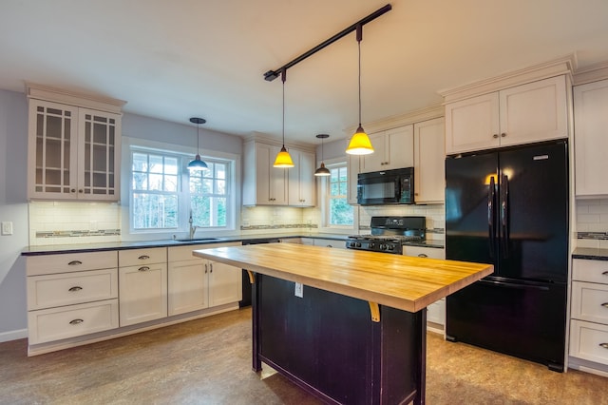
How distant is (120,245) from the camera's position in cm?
319

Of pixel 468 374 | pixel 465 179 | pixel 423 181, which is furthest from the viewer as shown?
pixel 423 181

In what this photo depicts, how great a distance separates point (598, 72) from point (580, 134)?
0.50 metres

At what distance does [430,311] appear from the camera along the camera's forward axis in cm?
331

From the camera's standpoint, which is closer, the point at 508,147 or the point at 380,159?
the point at 508,147

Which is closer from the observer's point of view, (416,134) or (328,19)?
(328,19)

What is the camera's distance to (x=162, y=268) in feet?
11.1

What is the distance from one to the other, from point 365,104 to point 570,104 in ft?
5.80

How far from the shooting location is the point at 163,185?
13.3 feet

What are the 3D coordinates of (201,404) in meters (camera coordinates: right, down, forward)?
(-0.66, 1.31, 2.03)

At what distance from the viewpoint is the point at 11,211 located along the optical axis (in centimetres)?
305

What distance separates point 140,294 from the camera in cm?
322

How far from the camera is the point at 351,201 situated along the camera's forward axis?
448cm

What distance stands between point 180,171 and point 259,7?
2860 mm

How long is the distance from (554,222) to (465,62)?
145 cm

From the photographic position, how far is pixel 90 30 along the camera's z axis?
204 centimetres

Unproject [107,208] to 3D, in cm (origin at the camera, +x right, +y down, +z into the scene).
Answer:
(-224, 7, 356)

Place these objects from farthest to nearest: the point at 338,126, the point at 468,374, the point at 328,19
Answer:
the point at 338,126
the point at 468,374
the point at 328,19

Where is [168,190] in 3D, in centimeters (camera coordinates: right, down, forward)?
(-178, -16, 409)

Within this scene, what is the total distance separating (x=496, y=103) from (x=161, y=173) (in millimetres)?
3813

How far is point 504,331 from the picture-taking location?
271 centimetres

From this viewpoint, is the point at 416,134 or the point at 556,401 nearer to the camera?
the point at 556,401

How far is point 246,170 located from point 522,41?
3550 millimetres
